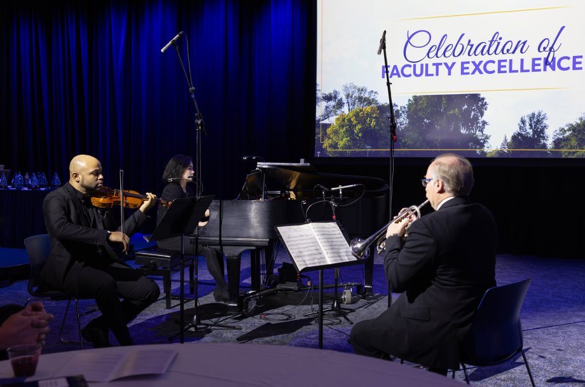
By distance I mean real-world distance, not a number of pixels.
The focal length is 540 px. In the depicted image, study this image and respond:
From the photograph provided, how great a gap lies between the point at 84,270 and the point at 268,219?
1493 mm

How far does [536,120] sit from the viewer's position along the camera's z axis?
22.0ft

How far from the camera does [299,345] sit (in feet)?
12.5

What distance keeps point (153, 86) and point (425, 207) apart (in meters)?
4.67

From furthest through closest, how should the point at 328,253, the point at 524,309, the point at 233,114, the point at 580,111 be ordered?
the point at 233,114
the point at 580,111
the point at 524,309
the point at 328,253

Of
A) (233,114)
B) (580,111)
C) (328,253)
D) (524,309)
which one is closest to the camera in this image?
(328,253)

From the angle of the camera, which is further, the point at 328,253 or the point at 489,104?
the point at 489,104

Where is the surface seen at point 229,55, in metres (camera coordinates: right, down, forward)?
(-0.95, -2.10, 8.25)

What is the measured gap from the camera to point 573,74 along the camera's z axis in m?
6.47

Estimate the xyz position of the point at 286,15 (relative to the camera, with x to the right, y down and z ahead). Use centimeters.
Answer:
(-9, -260, 795)

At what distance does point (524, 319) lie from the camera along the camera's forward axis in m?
4.46

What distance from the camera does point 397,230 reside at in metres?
2.72

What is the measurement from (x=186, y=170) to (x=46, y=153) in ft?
16.9

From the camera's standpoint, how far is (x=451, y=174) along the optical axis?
8.27 feet

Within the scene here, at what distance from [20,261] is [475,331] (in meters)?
5.71

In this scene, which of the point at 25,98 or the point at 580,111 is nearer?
the point at 580,111

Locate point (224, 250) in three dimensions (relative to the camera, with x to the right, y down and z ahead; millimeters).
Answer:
(-564, 470, 4484)

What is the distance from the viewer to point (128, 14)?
346 inches

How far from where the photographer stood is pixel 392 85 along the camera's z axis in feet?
23.6

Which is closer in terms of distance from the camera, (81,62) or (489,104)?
(489,104)

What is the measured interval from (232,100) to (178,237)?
12.5ft

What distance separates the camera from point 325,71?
25.2 feet

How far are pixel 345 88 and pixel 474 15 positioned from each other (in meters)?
1.87
